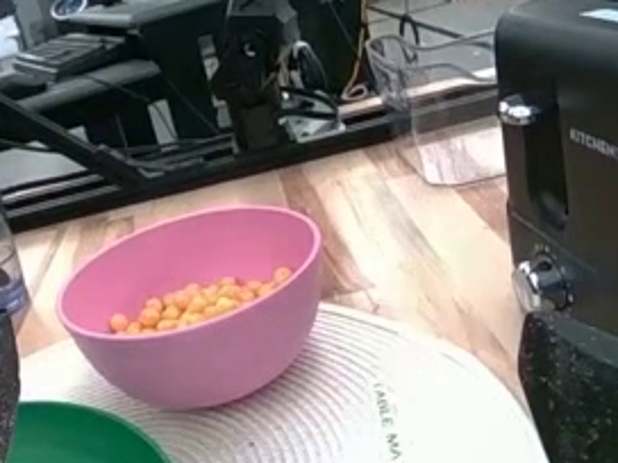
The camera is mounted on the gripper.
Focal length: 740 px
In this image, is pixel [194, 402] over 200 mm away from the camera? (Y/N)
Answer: Y
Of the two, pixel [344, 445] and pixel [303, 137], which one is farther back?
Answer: Between pixel [344, 445] and pixel [303, 137], the object deeper in the scene is pixel [303, 137].
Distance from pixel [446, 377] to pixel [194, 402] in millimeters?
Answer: The segment joining pixel [194, 402] and pixel [446, 377] has a length of 130 mm.
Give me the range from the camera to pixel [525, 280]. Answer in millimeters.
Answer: In camera coordinates, pixel [525, 280] has a depth of 422 mm.
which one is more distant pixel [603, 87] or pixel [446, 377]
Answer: Measured from the camera, the farther of pixel [603, 87] and pixel [446, 377] is pixel [446, 377].
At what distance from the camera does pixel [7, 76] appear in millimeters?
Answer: From the lens, pixel [7, 76] is about 1389 mm away.
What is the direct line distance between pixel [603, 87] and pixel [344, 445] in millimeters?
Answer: From pixel [603, 87] to pixel [344, 445] it is 195 mm.
